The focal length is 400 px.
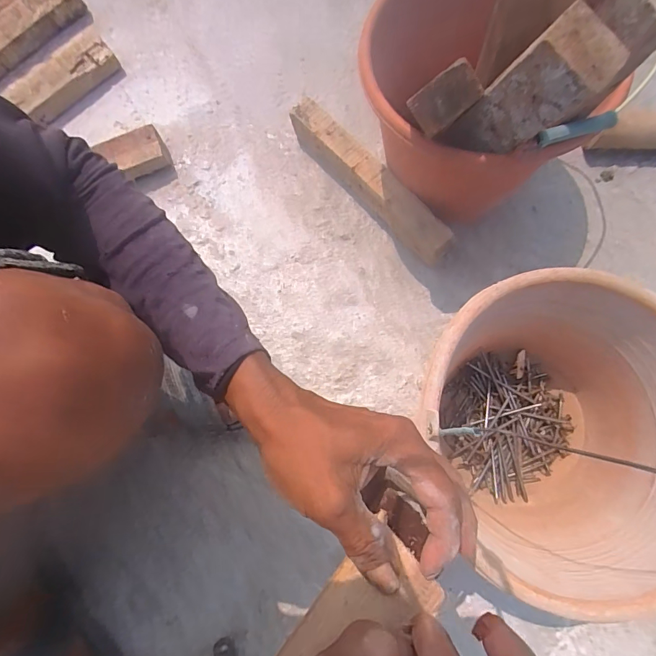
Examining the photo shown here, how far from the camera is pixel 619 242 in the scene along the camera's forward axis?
2.002 ft

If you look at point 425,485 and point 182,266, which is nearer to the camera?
point 425,485

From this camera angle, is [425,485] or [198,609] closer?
[425,485]

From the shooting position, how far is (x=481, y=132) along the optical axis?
38.1 cm

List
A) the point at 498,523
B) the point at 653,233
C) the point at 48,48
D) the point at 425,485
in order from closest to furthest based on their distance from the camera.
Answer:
the point at 425,485 → the point at 498,523 → the point at 653,233 → the point at 48,48

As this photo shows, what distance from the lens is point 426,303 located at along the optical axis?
0.578m

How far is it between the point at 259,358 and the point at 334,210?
427 mm

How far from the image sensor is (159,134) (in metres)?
0.668

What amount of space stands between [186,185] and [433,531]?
626mm

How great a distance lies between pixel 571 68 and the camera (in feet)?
0.897

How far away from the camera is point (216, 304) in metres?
0.262

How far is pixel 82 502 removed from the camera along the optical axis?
0.529m

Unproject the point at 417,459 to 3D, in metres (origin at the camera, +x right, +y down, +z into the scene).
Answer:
(0.050, 0.073, 0.222)

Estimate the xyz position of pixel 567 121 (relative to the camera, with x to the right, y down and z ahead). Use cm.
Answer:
(22.5, -19.5, 37.7)

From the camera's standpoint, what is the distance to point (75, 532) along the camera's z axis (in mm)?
519

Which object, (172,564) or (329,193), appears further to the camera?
(329,193)

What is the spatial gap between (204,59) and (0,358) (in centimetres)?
88.4

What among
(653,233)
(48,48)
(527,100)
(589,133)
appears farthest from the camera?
(48,48)

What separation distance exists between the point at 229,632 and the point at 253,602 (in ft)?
0.149

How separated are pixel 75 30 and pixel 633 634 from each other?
4.065 ft

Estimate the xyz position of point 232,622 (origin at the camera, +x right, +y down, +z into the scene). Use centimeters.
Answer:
(-12.2, 37.3, 50.8)

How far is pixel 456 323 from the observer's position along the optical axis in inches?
14.35

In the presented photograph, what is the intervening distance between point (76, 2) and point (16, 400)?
36.11 inches
